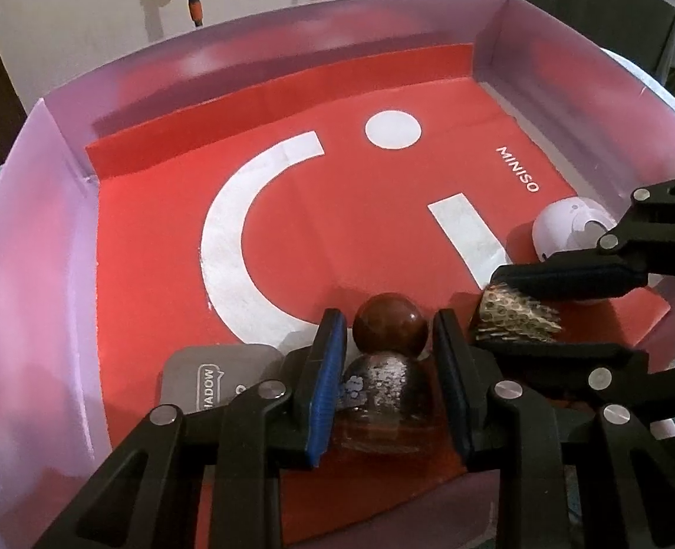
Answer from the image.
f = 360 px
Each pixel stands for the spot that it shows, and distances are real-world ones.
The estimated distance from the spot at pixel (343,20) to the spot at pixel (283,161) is 8.9cm.
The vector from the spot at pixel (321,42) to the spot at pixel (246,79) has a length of 4.8cm.
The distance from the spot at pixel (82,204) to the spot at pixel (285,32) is 15.2cm.
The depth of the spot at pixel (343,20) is 17.0cm.
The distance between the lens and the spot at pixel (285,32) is 16.6cm.
